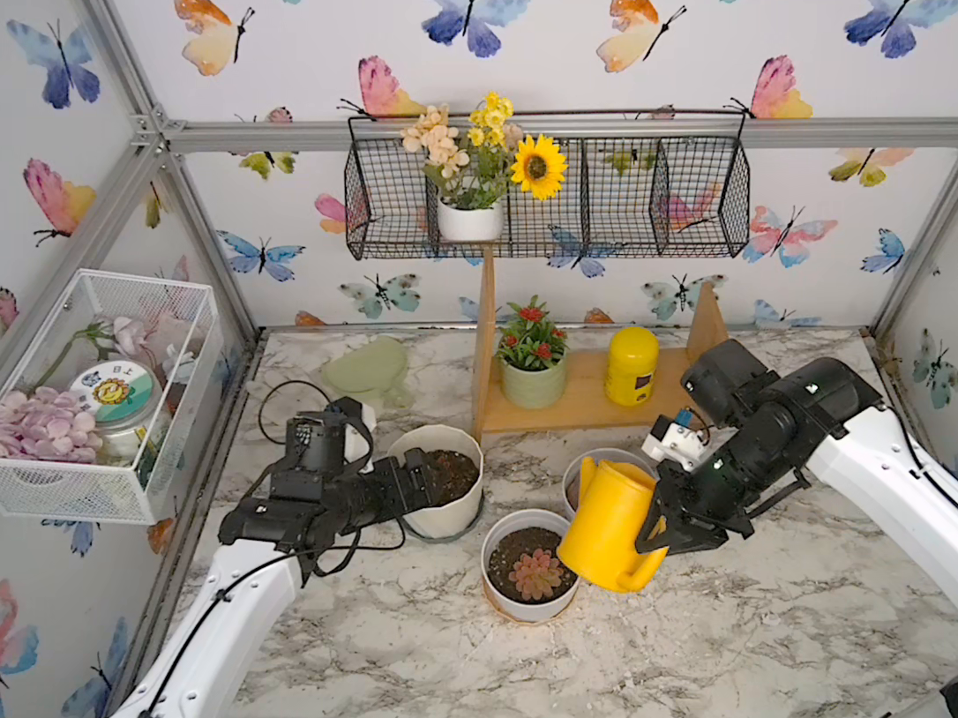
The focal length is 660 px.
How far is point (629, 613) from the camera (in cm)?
90.3
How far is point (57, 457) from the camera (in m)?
0.605
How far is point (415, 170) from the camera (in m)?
0.880
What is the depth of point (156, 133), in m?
0.927
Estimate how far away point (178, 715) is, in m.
0.426
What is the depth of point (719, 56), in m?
0.896
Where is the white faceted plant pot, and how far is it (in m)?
(452, 459), 0.961 m
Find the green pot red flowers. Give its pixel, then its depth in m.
(532, 349), 0.938 m
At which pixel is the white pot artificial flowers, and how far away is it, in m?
(470, 176), 0.957 m
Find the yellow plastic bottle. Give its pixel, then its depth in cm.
(633, 352), 96.0 cm
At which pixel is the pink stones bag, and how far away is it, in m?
(43, 422), 0.606 m
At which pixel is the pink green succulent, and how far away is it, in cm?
(535, 574), 82.4 cm
